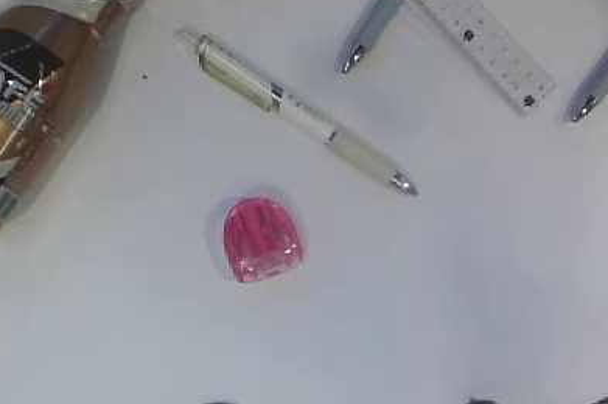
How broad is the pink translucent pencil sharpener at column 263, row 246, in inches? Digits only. 1.4
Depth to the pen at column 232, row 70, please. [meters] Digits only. 0.399
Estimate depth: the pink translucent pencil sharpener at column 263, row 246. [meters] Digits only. 0.384
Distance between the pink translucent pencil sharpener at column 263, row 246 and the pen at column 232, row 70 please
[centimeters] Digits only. 9.4
